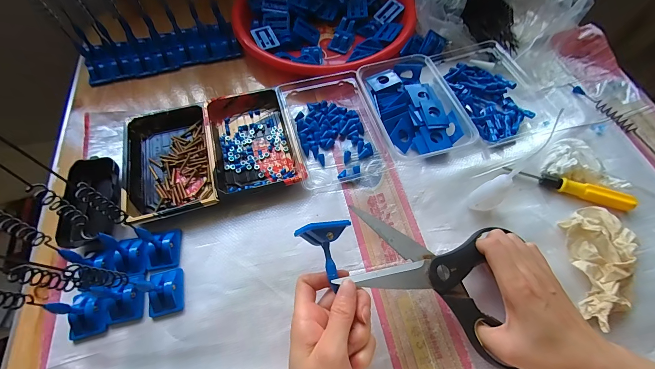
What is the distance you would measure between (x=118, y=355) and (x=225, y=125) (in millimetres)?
291

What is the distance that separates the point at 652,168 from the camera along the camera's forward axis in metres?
0.382

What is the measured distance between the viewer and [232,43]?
49.1 cm

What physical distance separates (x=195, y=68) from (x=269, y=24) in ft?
0.475

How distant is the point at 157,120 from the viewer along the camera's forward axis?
0.419 metres

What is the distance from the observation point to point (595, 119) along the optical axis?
42.1cm

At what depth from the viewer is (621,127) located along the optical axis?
0.413 meters

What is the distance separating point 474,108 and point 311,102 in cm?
23.7

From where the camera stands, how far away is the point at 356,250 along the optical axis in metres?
0.337

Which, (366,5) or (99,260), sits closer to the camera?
(99,260)

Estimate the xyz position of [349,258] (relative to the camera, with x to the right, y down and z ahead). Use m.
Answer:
(0.025, 0.084, 0.334)

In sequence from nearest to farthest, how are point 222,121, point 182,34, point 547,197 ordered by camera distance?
point 547,197
point 222,121
point 182,34

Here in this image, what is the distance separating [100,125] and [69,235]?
0.566 feet

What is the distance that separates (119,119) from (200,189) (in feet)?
0.599

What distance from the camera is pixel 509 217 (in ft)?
1.177

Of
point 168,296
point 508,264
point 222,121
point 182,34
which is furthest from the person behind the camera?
point 182,34

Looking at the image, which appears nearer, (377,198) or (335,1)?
(377,198)

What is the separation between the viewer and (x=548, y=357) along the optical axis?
24.6 cm

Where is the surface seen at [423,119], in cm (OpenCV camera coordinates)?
(13.0, -8.8, 39.9)

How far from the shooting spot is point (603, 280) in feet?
0.983

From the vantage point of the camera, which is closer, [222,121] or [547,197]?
[547,197]

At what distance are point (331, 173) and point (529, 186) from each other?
249mm

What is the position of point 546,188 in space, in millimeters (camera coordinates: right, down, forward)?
(272, 5, 366)
